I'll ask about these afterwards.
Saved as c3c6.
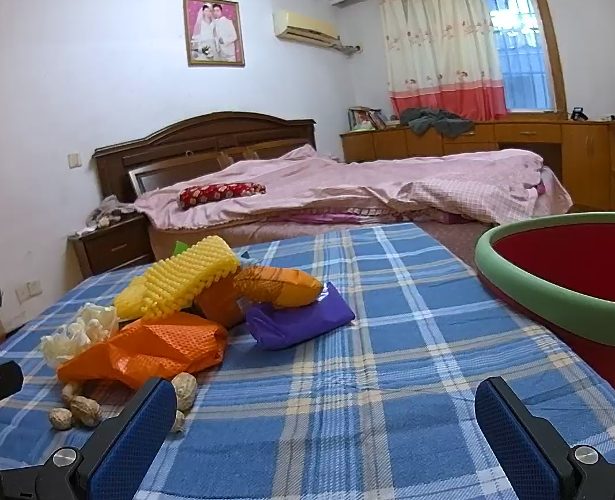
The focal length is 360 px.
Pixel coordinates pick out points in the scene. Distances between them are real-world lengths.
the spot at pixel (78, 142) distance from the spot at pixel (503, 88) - 3.6 meters
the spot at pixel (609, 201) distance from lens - 2.0 meters
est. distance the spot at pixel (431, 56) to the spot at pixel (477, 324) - 3.7 meters
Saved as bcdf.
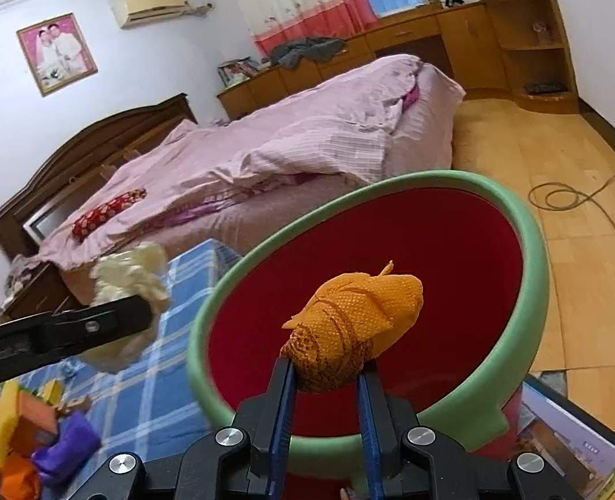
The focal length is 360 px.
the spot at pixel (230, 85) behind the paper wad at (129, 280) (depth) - 3.3 meters
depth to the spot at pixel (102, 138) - 2.3 meters
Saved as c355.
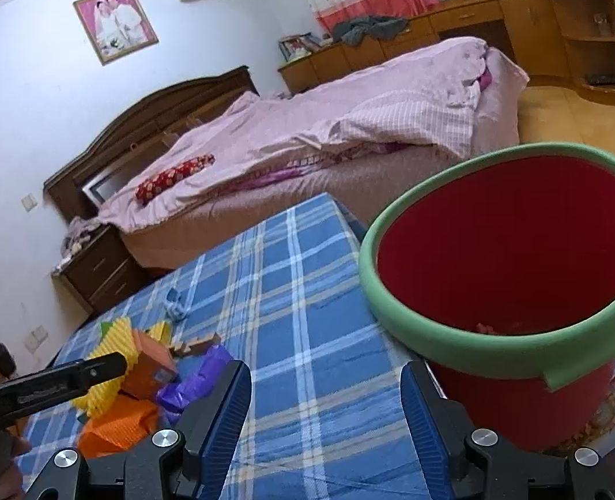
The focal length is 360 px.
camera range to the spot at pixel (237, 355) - 0.3 meters
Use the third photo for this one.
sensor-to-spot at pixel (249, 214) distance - 1.1 meters
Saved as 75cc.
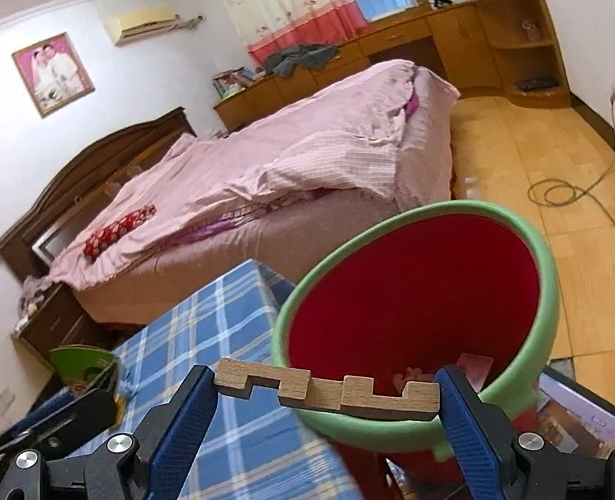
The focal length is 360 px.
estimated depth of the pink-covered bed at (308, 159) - 0.9 meters
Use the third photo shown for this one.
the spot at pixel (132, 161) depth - 2.2 meters
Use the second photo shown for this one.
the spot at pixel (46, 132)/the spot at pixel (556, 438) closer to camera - The spot at pixel (556, 438)
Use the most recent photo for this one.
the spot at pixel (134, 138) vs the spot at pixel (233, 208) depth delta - 1.6 meters
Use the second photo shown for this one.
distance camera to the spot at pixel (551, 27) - 1.5 meters
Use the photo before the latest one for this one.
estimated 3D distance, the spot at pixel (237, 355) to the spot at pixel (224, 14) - 3.6 meters
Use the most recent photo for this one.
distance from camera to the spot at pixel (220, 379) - 0.1 meters
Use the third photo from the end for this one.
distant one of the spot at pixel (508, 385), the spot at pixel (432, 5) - The spot at pixel (432, 5)
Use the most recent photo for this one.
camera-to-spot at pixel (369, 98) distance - 1.3 meters
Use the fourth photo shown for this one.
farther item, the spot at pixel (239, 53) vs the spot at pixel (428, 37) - The spot at pixel (239, 53)
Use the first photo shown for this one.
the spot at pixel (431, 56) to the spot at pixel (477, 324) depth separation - 2.9 meters
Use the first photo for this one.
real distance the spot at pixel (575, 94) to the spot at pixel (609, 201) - 1.1 meters
